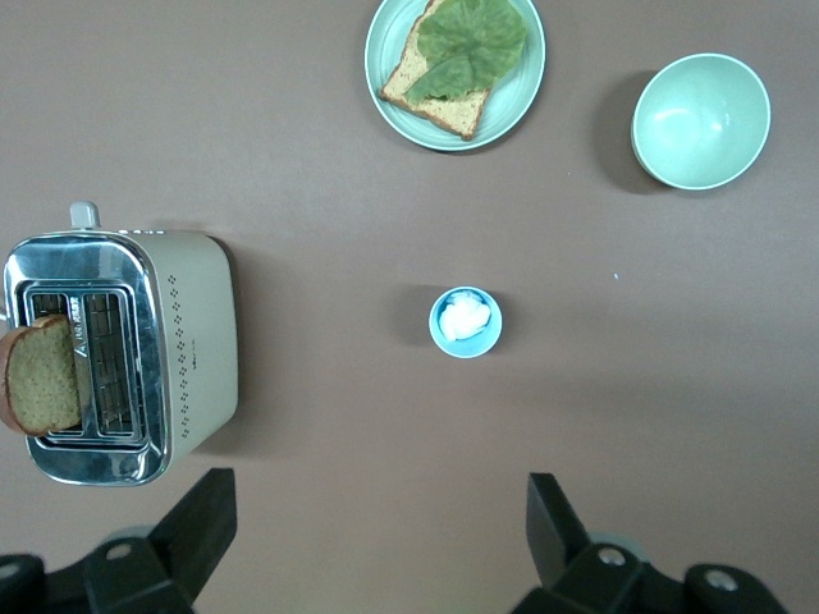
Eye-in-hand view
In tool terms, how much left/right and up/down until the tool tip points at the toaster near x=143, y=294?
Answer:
Approximately 9.4 in left and 2.1 in up.
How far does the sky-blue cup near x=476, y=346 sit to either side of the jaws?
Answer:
3.1 in right or so.
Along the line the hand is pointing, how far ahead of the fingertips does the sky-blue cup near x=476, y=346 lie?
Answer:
About 15.3 in.
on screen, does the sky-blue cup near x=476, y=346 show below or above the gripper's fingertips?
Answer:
In the photo, the sky-blue cup near x=476, y=346 is above the gripper's fingertips.
